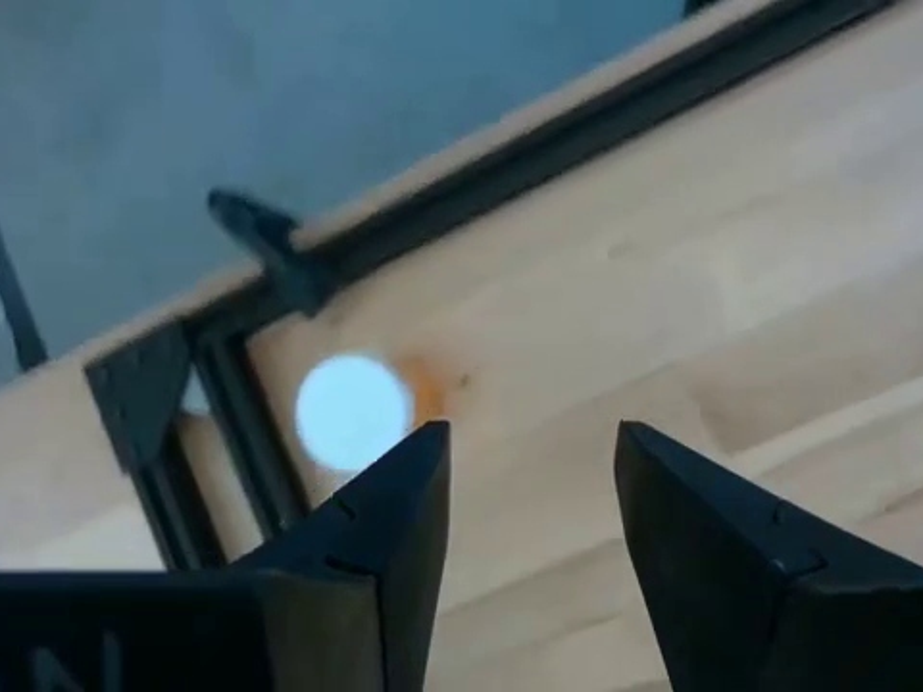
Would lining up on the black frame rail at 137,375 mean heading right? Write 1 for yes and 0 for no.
0

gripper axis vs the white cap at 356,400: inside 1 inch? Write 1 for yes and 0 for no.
0

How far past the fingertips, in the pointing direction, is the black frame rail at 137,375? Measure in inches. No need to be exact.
7 inches more.

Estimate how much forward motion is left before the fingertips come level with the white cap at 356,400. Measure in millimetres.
I'd say 121 millimetres.

